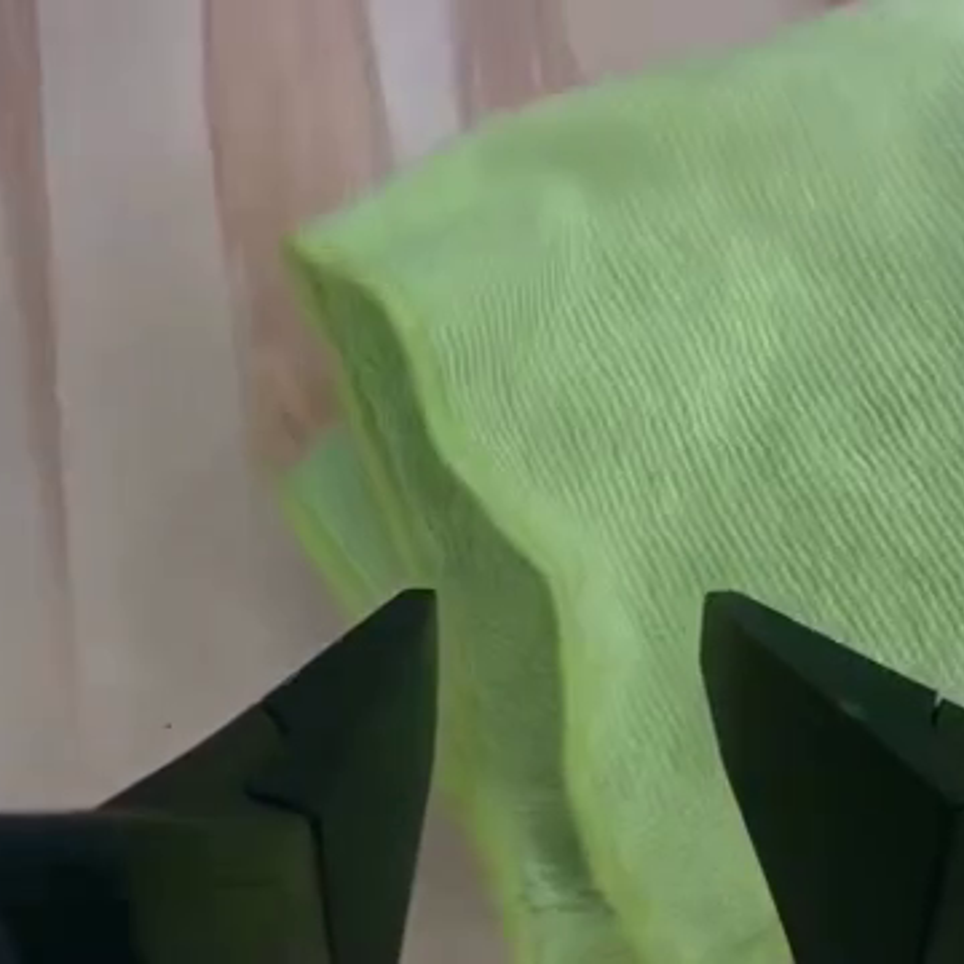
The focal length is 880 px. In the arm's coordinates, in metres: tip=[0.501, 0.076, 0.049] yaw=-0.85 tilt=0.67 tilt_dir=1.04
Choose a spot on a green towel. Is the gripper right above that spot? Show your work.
Green towel: pixel (791, 344)
Going straight down, the gripper lands at: (630, 648)
Error right in the image: about 0.029 m
Error up in the image: about 0.053 m
Image right, in the arm's axes = (cos(yaw), sin(yaw)) = (cos(-0.85), sin(-0.85)) = (0.660, -0.751)
Image up, in the arm's axes = (-sin(yaw), cos(yaw)) = (0.751, 0.660)
Move = error right * image right + error up * image up = 0.029 * (0.660, -0.751) + 0.053 * (0.751, 0.660) = (0.059, 0.013) m
Target = tip + move = (0.501, 0.076) + (0.059, 0.013) = (0.560, 0.089) m
Length of the move = sqrt(0.059^2 + 0.013^2) = 0.060 m
Lined up (within 0.02 m)? 0.060 >= 0.02, so no
